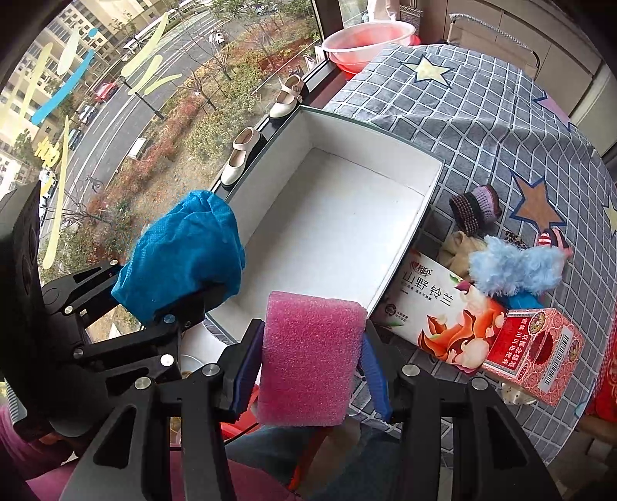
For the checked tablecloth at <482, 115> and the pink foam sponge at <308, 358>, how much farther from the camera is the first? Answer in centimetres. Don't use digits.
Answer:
twenty centimetres
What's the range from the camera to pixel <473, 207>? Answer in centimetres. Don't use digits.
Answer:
twenty-five centimetres
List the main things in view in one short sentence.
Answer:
There is a black gripper, a pink spongy block, a bunched blue cloth, an open white box, pale shoes, printed packs, socks, a fluffy blue item, a checked cloth and a red-and-white basin.
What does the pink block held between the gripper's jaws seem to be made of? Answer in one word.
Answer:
Sponge
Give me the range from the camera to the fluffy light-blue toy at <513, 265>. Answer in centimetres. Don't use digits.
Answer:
nineteen centimetres
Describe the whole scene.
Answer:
A black gripper holds a pink block above a messy indoor spot beside a window that looks down on a street. An open white box sits in the middle, next to a grey checked cloth with stars on it. Printed packs, socks and a fluffy blue item lie on the cloth, and a pair of pale shoes stands by the window.
